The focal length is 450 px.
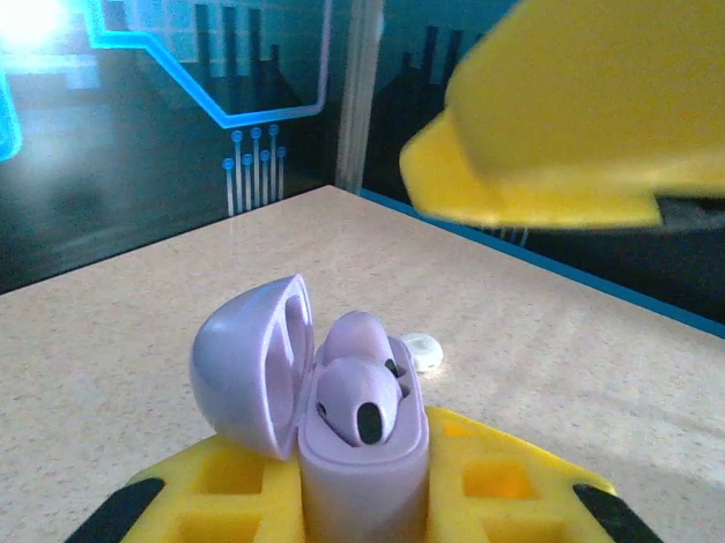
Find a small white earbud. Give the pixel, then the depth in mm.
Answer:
(422, 350), 461 mm

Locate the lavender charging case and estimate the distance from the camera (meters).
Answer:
(363, 459), 0.061 meters

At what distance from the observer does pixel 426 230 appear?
0.756m

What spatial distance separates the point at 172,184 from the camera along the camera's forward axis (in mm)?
613

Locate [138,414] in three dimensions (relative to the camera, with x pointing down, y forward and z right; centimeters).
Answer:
(12.0, 37.6, -18.9)

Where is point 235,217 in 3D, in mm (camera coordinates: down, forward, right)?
(-86, 718, -203)

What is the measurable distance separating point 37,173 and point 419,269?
1.548 feet

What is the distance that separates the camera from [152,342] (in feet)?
1.483

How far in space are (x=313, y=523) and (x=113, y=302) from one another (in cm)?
51.2

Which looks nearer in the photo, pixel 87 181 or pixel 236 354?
pixel 236 354

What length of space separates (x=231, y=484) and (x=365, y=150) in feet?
2.786

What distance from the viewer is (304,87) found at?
0.739m

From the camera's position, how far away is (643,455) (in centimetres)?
40.0

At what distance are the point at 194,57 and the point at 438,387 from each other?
0.501m

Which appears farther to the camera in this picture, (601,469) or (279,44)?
(279,44)

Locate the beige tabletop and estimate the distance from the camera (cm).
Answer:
[592,373], 48.8 cm

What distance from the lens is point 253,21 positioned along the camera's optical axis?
617mm

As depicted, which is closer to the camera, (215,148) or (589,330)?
(589,330)

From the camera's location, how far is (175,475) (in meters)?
0.062

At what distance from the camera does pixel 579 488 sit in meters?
0.059
